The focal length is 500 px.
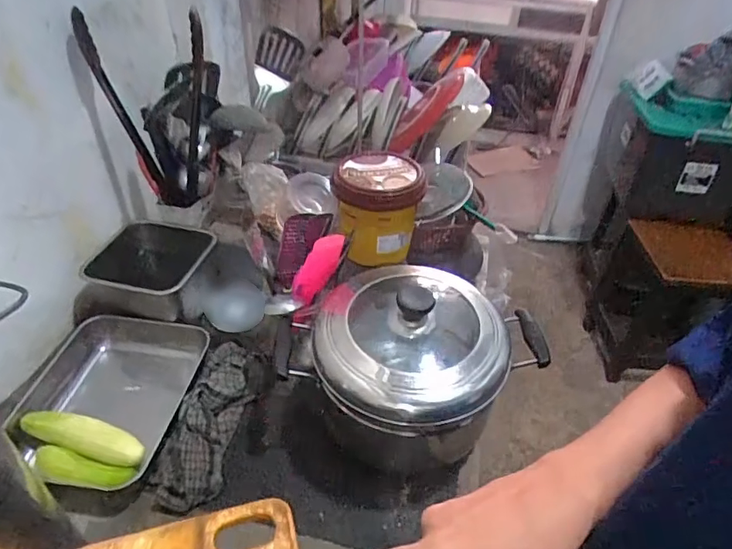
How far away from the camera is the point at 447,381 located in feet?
1.71

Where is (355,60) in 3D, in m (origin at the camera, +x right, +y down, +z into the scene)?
(-0.024, -0.507, 1.198)

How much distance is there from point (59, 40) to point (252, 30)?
20.54 inches

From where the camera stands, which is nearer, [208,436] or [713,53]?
[208,436]

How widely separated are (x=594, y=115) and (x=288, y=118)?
1.61 metres

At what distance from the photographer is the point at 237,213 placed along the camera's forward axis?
82.9 cm

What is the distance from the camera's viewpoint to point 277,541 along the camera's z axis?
0.41 m

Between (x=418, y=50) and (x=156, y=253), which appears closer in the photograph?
(x=156, y=253)

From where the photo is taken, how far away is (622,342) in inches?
76.92

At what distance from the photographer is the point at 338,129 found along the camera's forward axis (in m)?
1.17

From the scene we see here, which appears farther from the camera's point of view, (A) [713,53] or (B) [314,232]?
(A) [713,53]

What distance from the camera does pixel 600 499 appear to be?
0.30 meters

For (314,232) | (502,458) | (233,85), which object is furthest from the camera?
(502,458)

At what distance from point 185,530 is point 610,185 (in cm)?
213.4

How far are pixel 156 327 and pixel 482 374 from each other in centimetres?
46.7

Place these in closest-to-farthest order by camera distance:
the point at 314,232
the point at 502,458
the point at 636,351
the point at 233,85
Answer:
the point at 314,232, the point at 233,85, the point at 502,458, the point at 636,351

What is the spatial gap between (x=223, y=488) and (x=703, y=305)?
1.91 metres

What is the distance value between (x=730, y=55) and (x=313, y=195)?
1.59 metres

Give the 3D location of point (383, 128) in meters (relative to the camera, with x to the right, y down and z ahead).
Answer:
(0.045, -0.370, 1.280)

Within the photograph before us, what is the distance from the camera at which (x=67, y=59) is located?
27.13 inches

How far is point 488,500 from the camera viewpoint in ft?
1.02

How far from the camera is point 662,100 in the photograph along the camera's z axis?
1.73 meters

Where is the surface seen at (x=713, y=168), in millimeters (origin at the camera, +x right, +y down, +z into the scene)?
(1109, -337, 1597)
